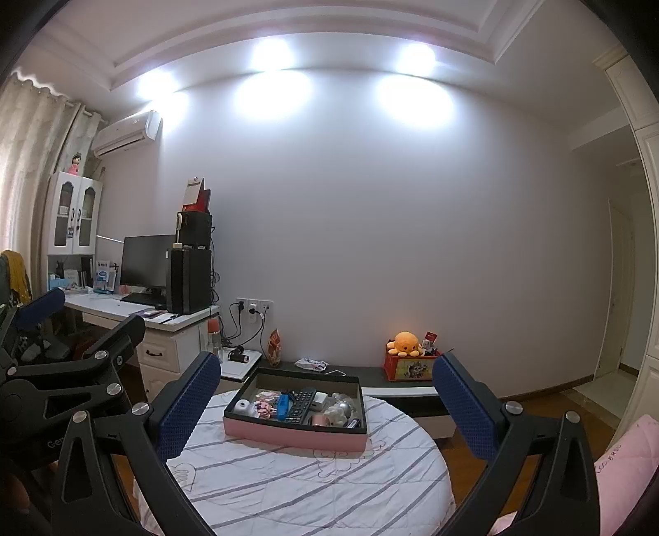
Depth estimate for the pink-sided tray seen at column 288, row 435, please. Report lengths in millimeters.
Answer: That's 413 mm.
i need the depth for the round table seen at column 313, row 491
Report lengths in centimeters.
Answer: Maybe 29.9 cm.
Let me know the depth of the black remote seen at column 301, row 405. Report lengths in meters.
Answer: Somewhere near 0.522 m.
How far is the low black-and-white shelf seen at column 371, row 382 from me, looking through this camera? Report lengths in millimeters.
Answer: Maybe 1350 mm.
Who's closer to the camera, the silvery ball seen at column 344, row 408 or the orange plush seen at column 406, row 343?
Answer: Going with the silvery ball.
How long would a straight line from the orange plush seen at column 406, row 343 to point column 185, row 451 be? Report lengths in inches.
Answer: approx 48.8 in
